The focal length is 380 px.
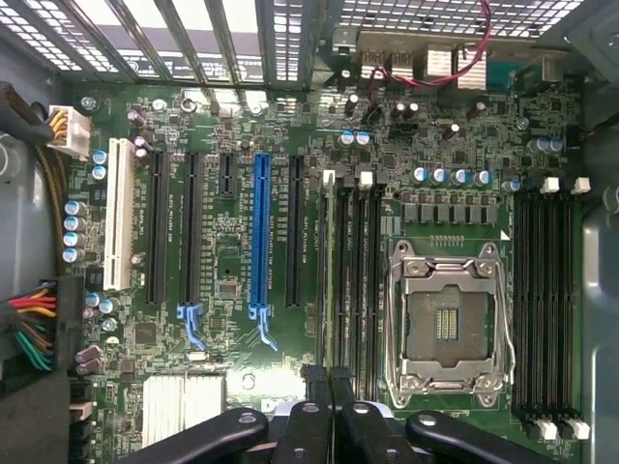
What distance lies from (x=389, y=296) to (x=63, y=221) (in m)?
0.199

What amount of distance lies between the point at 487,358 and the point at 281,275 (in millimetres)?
138

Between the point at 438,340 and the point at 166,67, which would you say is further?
the point at 438,340

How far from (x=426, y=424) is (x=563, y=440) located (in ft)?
0.718

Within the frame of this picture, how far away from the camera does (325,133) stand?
236 mm

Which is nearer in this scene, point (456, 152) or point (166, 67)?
point (166, 67)

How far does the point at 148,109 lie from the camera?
23.0cm

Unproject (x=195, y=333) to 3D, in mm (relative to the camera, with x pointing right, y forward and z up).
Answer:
(-68, 227, -58)

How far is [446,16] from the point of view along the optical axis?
19.1 centimetres

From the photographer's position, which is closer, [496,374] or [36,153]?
[36,153]

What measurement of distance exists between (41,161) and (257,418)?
199 millimetres

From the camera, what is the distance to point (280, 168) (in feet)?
0.769

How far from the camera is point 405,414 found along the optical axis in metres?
0.233

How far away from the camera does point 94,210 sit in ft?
0.737

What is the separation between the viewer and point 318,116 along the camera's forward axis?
23.7 cm

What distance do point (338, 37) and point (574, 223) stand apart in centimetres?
18.9

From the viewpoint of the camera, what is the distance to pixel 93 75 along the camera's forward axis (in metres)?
0.220

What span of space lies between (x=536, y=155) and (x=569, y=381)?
14.6 centimetres

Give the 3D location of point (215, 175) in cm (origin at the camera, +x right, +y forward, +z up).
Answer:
(-5.7, 23.1, 3.7)

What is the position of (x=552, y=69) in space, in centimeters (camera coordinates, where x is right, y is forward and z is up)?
(14.4, 22.2, 9.9)

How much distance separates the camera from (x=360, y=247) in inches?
9.19
